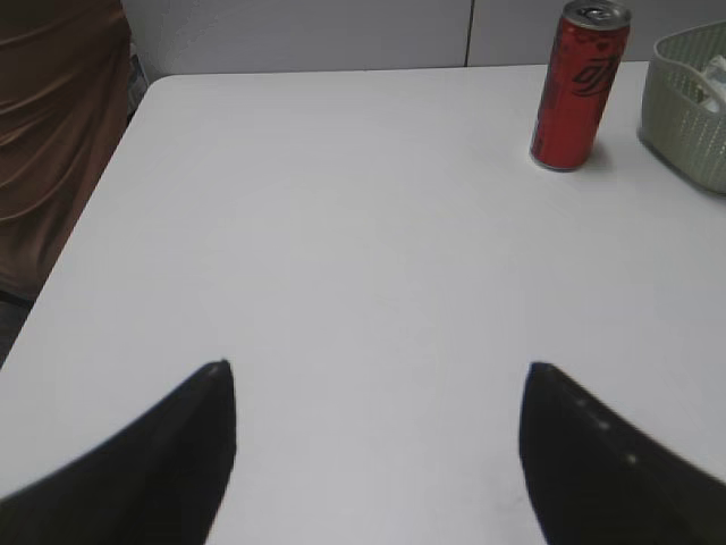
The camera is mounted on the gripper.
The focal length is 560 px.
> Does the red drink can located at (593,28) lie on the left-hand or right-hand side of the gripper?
right
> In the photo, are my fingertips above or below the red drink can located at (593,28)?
below
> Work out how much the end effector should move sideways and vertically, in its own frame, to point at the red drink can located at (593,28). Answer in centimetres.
right: 17.1, then up: 8.5
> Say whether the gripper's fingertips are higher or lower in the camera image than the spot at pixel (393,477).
higher
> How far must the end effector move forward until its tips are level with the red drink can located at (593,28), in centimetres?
36.8
